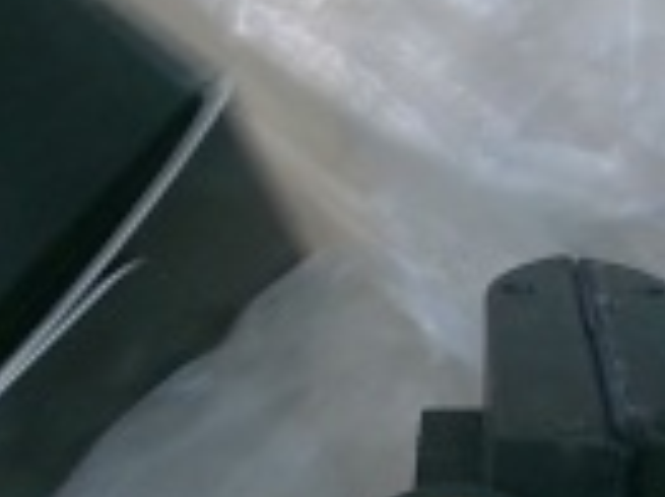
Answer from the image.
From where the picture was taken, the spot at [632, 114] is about 11.6 centimetres away.
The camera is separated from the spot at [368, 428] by 10.6 centimetres.
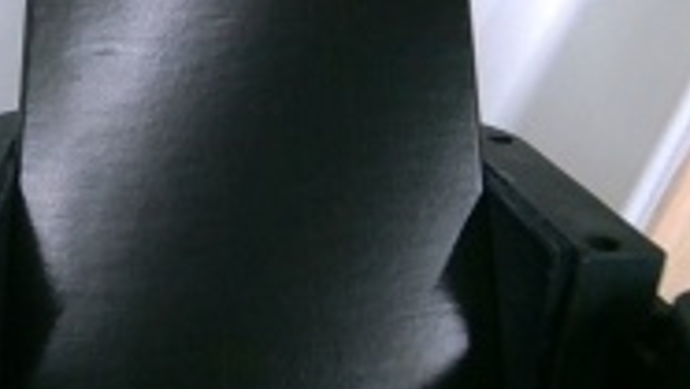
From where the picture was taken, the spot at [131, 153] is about 9.2 centimetres away.
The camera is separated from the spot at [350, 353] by 9.1 centimetres.
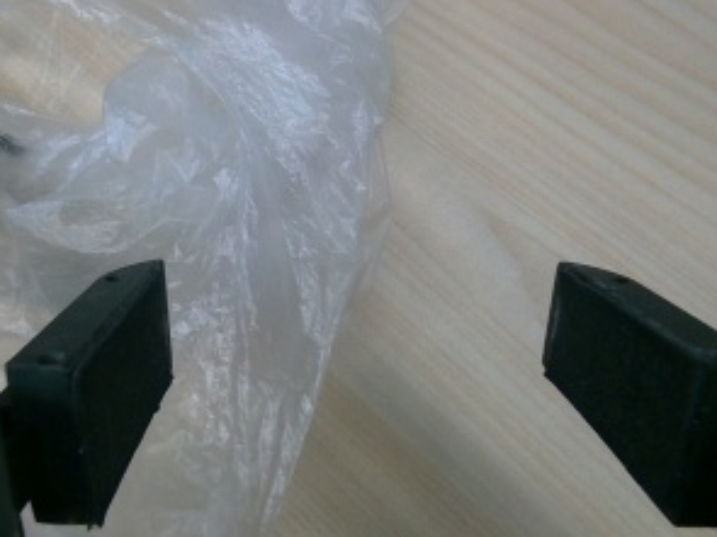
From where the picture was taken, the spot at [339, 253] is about 16.5 centimetres away.
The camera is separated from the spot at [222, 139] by 17.3 centimetres.
